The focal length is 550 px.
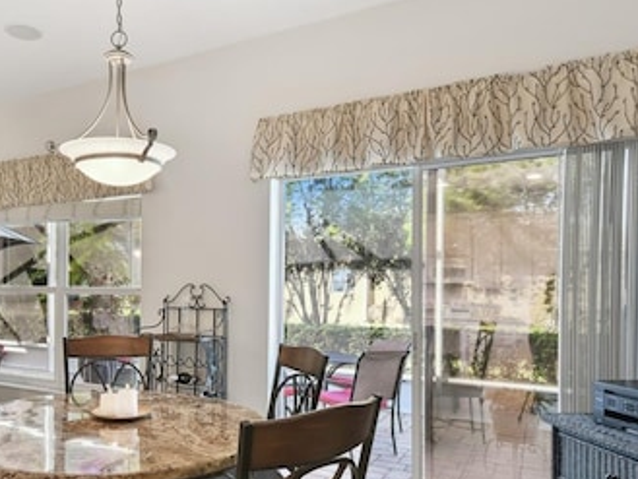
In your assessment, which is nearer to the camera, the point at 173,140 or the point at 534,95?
the point at 534,95

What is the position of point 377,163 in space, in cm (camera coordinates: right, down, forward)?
(29, -40, 319)

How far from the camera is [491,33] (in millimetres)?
3148

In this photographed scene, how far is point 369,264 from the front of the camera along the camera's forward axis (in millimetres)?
3735

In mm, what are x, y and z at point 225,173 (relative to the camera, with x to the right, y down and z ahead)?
(-635, -432, 3633)

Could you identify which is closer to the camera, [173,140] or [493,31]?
[493,31]

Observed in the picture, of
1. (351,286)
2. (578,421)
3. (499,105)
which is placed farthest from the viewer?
(351,286)

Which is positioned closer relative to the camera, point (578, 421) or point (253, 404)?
point (578, 421)

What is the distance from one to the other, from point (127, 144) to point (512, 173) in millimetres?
2131

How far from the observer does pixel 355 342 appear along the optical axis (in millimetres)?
3823

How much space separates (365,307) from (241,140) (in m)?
1.37

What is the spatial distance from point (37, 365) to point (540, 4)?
4288 mm

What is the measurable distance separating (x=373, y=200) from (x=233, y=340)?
1.27 m

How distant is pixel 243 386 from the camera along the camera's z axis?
3.47 meters

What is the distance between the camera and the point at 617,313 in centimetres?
286

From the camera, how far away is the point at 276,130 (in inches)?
135

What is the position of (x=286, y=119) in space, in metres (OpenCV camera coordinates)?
(-0.23, -0.72, 3.42)

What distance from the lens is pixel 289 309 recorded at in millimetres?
3677

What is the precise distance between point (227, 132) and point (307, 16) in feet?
2.74

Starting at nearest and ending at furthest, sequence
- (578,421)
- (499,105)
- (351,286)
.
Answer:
(578,421), (499,105), (351,286)

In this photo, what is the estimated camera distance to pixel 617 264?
2867mm

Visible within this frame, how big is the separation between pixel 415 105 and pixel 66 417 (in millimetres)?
2357

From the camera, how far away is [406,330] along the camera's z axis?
3614mm
